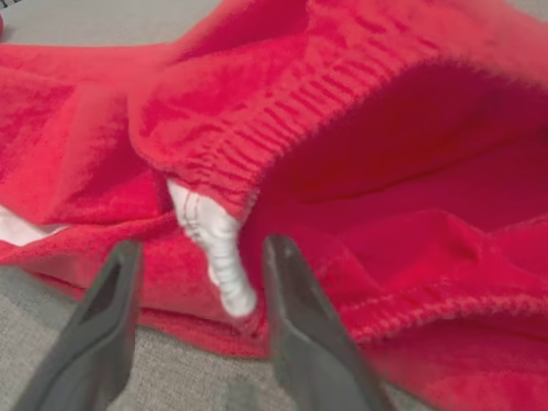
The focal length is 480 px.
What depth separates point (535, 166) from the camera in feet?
0.468

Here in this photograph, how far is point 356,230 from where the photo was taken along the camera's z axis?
14.4cm

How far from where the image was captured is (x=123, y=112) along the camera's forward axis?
0.397 feet

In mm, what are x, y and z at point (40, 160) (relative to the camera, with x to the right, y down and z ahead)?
(-71, -13, 138)

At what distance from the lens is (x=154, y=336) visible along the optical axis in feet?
0.543

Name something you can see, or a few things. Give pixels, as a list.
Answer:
- elastic waistband [277,112]

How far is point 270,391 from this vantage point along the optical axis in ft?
0.483

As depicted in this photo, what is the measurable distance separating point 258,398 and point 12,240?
0.087m

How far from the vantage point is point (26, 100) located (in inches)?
5.52

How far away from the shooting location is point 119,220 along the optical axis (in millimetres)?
129

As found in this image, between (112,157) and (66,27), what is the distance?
33.0 centimetres

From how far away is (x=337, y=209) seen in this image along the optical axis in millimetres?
147

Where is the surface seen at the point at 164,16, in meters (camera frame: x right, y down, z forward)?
(-0.081, -0.142, 0.341)
